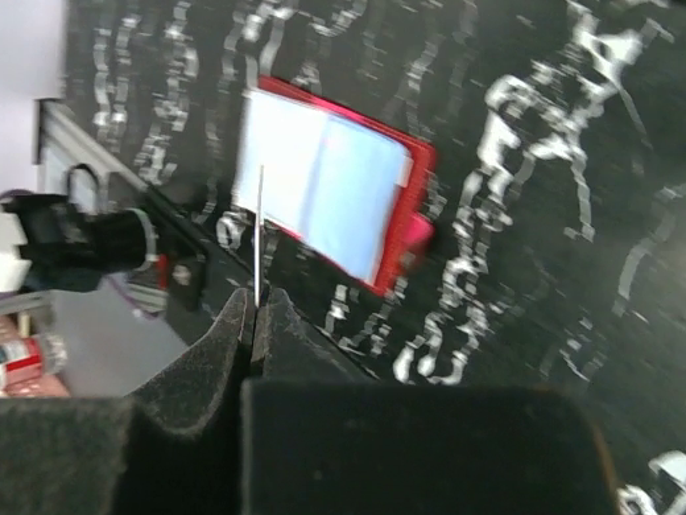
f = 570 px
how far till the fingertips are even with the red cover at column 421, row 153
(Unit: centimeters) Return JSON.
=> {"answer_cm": 17.1}
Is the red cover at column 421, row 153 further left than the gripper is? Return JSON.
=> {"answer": false}
